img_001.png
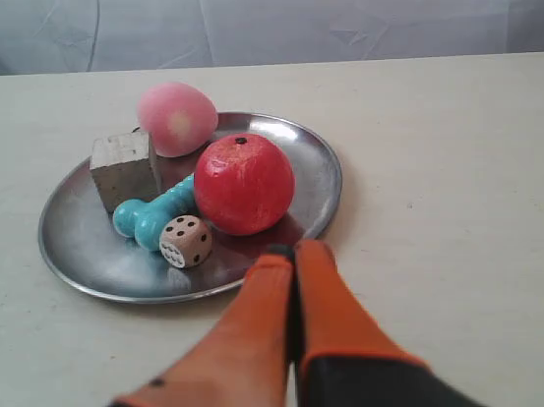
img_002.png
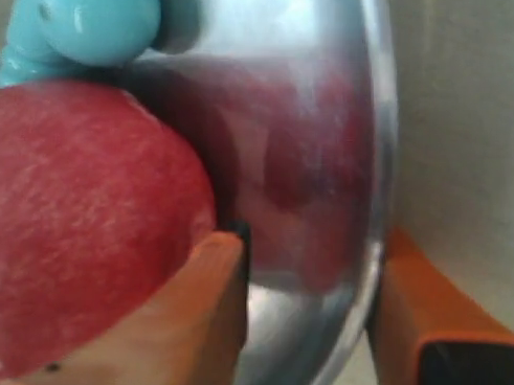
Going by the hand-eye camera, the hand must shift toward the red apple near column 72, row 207 up.
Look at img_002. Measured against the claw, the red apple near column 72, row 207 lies left.
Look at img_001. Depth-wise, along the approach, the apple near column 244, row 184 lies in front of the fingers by 22.2 cm.
